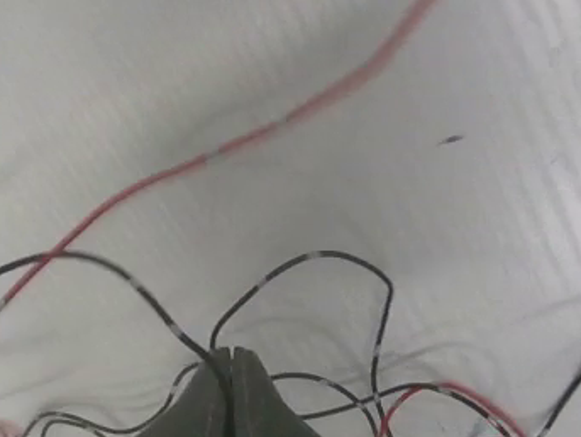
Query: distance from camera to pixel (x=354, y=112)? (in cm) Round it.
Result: 17 cm
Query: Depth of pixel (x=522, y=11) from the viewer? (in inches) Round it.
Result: 6 in
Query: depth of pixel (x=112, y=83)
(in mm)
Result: 174 mm
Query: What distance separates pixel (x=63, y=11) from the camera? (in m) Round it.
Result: 0.17 m
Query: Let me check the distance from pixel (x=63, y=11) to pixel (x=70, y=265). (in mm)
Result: 70 mm
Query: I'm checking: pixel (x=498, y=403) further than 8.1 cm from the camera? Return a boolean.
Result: True
